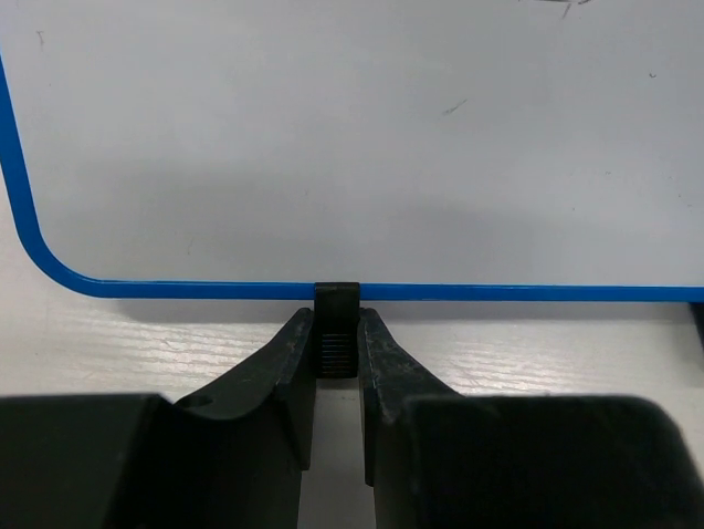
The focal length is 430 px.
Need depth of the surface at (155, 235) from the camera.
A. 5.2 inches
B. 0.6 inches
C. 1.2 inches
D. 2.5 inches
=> A. 5.2 inches
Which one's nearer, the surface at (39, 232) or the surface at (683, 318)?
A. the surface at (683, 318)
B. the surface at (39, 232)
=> B. the surface at (39, 232)
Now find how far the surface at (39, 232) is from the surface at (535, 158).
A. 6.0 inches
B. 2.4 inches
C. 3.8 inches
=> A. 6.0 inches
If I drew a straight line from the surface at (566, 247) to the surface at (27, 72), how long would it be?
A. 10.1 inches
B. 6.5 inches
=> B. 6.5 inches
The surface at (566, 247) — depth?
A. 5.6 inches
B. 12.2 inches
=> A. 5.6 inches
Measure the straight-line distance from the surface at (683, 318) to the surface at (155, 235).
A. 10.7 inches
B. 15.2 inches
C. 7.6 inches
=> C. 7.6 inches
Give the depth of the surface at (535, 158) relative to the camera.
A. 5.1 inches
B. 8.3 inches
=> A. 5.1 inches
